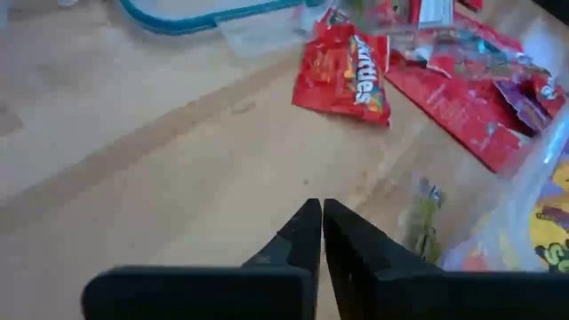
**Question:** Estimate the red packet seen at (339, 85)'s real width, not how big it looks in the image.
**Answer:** ~2.5 inches

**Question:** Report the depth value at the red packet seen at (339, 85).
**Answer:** ~8.4 inches

